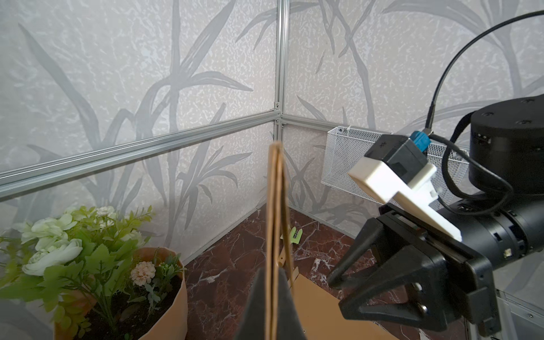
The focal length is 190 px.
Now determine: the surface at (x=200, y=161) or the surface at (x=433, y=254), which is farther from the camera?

the surface at (x=200, y=161)

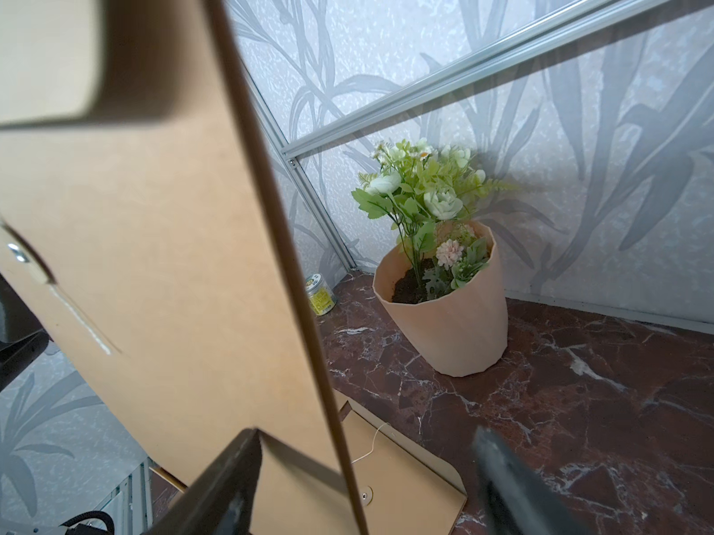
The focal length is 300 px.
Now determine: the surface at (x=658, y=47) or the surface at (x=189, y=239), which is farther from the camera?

the surface at (x=658, y=47)

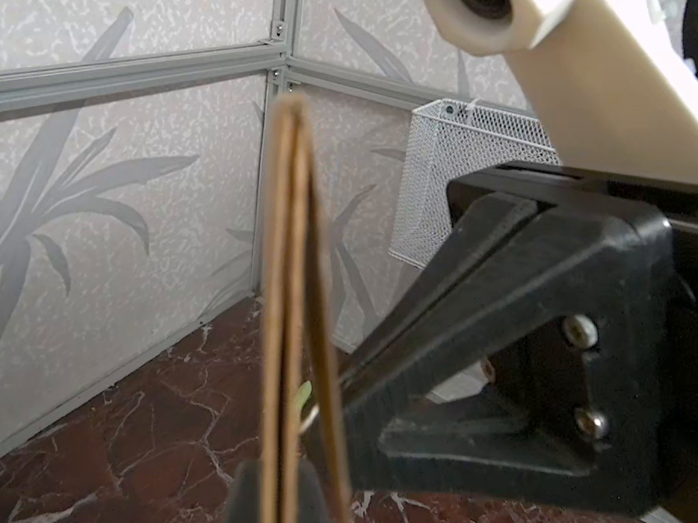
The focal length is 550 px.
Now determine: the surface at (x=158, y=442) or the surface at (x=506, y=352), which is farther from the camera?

the surface at (x=158, y=442)

